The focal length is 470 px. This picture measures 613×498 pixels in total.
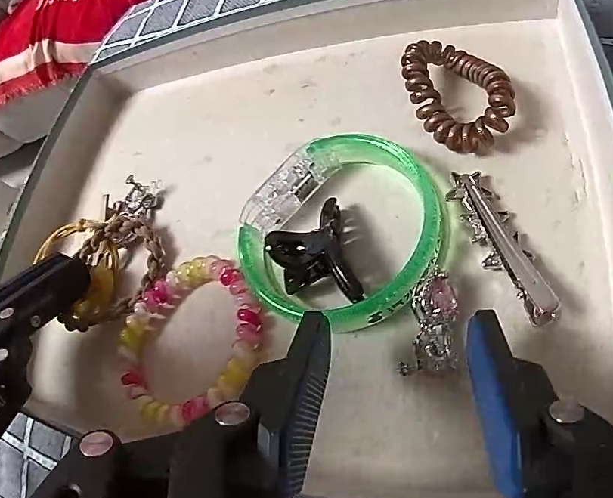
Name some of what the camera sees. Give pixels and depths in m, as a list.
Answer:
- black clip (311, 261): 0.159 m
- pink charm (435, 313): 0.145 m

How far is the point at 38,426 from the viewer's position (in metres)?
0.208

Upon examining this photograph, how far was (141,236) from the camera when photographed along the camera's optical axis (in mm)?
220

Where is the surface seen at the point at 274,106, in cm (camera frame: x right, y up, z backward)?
(-1.7, 7.0, -22.5)

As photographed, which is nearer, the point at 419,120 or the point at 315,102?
the point at 419,120

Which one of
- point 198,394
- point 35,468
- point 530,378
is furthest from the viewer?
point 35,468

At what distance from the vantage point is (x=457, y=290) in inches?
5.93

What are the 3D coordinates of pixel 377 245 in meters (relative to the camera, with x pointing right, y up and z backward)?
(0.026, 0.001, -0.170)

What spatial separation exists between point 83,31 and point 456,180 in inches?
37.89

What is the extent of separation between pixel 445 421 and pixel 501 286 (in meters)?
0.049

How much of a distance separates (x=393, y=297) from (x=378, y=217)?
0.039m

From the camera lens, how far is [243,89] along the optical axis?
243 millimetres

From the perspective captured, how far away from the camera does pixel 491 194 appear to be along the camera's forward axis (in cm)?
16.0

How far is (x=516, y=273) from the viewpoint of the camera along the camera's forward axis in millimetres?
138

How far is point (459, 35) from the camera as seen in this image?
200 mm

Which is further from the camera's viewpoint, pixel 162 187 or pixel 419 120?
pixel 162 187

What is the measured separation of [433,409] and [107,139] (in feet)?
0.831

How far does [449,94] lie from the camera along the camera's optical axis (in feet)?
0.614
